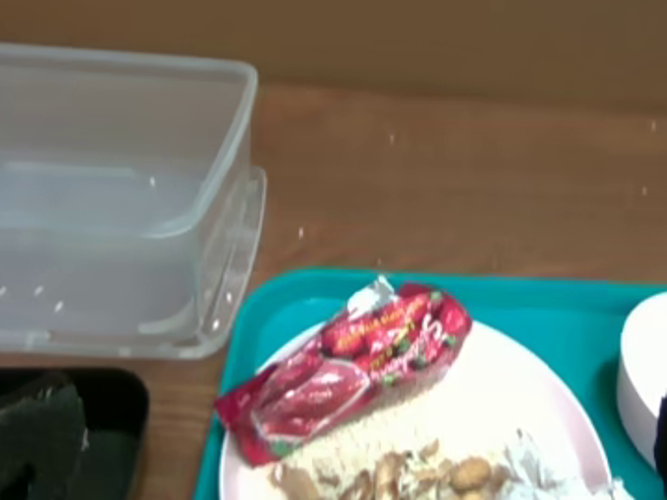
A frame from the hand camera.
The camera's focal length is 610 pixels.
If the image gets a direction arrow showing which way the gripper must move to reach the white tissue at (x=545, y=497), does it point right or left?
right

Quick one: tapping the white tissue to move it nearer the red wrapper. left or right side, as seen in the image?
right

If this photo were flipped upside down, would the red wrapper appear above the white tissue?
no

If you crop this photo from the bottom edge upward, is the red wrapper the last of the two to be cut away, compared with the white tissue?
yes

